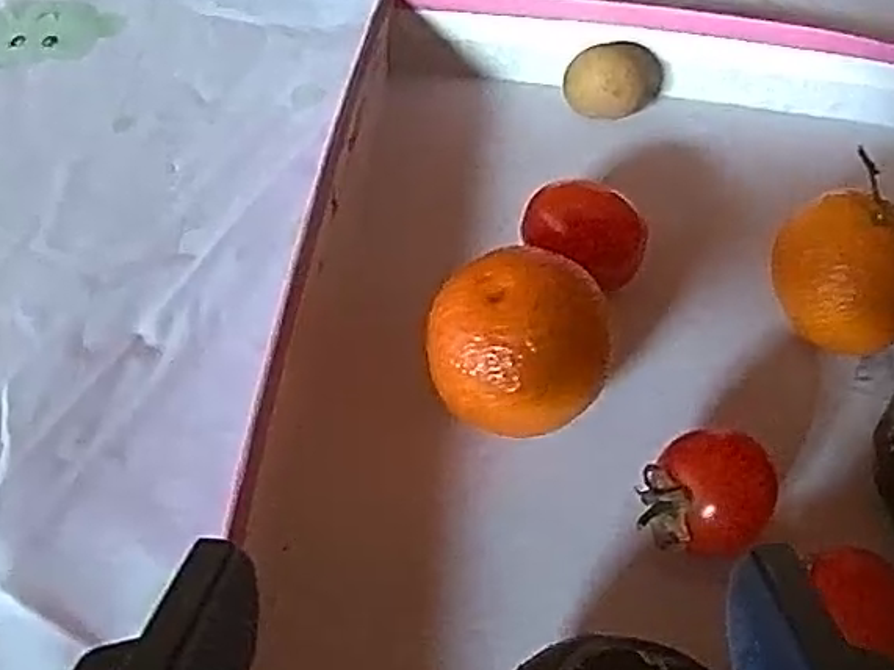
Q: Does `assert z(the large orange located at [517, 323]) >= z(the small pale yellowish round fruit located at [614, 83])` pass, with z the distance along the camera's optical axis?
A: No
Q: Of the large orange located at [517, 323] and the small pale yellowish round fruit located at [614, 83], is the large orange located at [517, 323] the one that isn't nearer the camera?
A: No
